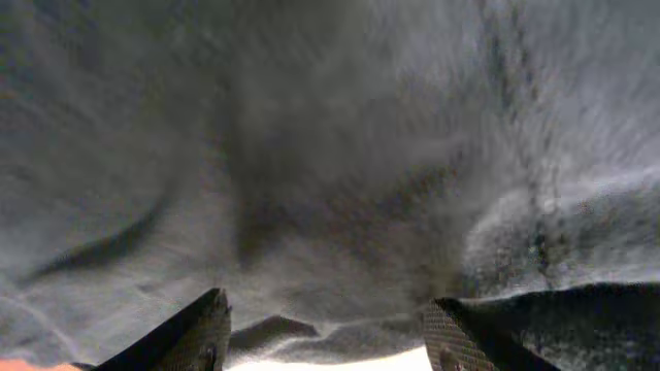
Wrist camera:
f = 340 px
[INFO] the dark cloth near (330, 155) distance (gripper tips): 0.046 meters
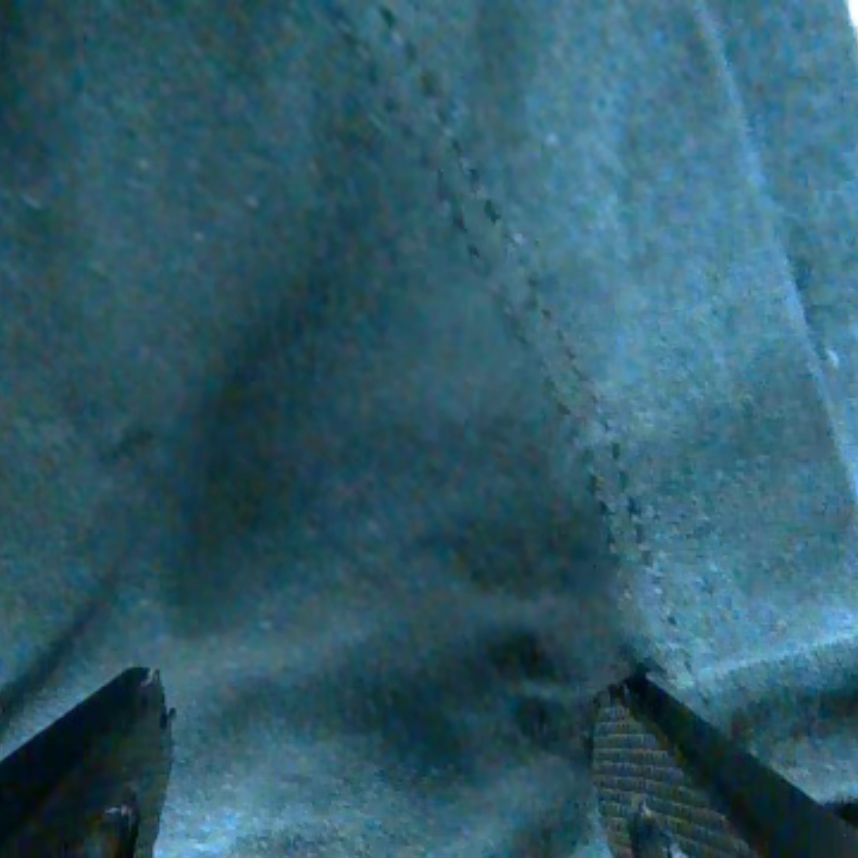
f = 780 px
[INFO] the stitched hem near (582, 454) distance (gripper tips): 0.041 meters
